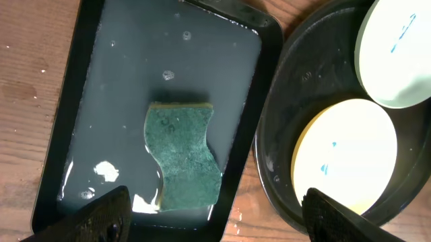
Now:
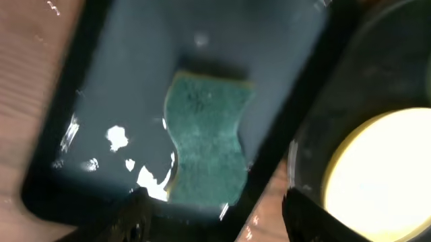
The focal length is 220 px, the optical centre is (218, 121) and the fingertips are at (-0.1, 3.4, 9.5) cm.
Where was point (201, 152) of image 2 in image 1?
[179, 165]
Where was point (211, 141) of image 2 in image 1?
[186, 155]
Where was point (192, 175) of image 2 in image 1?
[176, 186]
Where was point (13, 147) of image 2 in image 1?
[20, 189]
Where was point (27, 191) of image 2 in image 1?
[35, 224]
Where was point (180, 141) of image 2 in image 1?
[161, 159]
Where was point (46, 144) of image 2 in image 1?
[50, 182]
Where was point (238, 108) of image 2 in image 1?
[202, 125]
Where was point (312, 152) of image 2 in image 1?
[275, 148]
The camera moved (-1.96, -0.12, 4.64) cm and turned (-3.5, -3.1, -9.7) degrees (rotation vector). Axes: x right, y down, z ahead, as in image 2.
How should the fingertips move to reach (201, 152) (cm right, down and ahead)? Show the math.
Same point in image 1: (179, 165)
Lens distortion: small
With the camera's turn undone = (179, 165) rotated by (3.5, 3.1, 9.7) degrees = (186, 145)
Parallax in x = 186 - 201 = -15 px
Pixels from centre = 186 - 218 = -32 px
Depth = (focal length * move right - pixels from centre * move ahead) / parallax = (220 * (-1.96) - (-32) * 4.64) / (-15) = (-431.2 - (-148.48)) / (-15) = -282.72 / (-15) = 18.8 cm
Right of the camera = (x - centre x) * depth / focal length = (201 - 218) * 18.8 / 220 = -1.5 cm
Down from the camera = (y - centre y) * depth / focal length = (152 - 121) * 18.8 / 220 = 2.6 cm
Offset = (right, down, depth) - fingertips = (-1.5, 2.6, 18.8) - (-0.1, 3.4, 9.5) = (-1.4, -0.8, 9.3) cm
Between the fingers? no
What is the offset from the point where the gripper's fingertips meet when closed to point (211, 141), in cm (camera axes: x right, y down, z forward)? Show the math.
Same point in image 1: (186, 155)
Lens distortion: small
With the camera's turn undone = (186, 155) rotated by (3.5, 3.1, 9.7) degrees = (194, 136)
Parallax in x = 194 - 211 = -17 px
Pixels from centre = 194 - 218 = -24 px
Depth = (focal length * move right - pixels from centre * move ahead) / parallax = (220 * (-1.96) - (-24) * 4.64) / (-17) = (-431.2 - (-111.36)) / (-17) = -319.84 / (-17) = 18.8 cm
Right of the camera = (x - centre x) * depth / focal length = (211 - 218) * 18.8 / 220 = -0.6 cm
Down from the camera = (y - centre y) * depth / focal length = (141 - 121) * 18.8 / 220 = 1.7 cm
Offset = (right, down, depth) - fingertips = (-0.6, 1.7, 18.8) - (-0.1, 3.4, 9.5) = (-0.5, -1.7, 9.3) cm
Between the fingers? no
